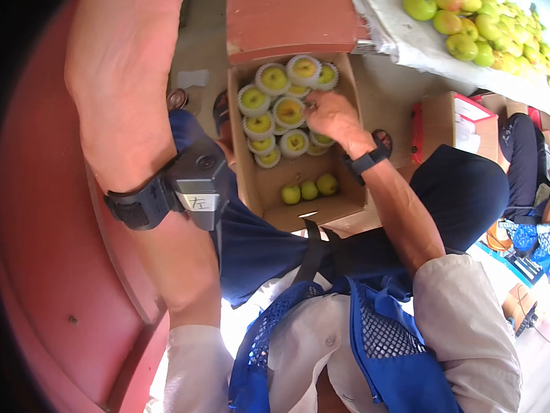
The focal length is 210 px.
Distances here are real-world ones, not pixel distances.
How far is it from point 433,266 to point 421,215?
3.18 inches

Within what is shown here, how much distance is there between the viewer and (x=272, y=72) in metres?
0.422

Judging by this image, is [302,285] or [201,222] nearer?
[201,222]

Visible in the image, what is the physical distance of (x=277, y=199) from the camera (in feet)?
2.290

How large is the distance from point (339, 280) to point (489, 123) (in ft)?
2.610

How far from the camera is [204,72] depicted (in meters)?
0.594

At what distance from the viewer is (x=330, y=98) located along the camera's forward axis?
12.44 inches

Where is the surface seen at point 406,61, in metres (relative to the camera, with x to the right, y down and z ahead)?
(0.192, -0.235, 0.225)

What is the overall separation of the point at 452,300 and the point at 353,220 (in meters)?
0.587

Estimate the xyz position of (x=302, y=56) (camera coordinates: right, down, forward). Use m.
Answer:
(0.046, -0.343, 0.390)

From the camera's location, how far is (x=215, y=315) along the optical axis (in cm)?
24.5

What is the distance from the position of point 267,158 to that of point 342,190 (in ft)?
0.814

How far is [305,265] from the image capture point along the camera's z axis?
1.118 feet

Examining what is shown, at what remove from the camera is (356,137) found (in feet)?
0.940

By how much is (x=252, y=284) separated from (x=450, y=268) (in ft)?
0.998

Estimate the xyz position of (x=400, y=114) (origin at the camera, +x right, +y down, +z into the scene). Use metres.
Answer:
(0.464, -0.360, 0.645)

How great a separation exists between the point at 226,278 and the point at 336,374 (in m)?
0.200

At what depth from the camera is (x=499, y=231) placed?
48.4cm

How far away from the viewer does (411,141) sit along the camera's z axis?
655 millimetres
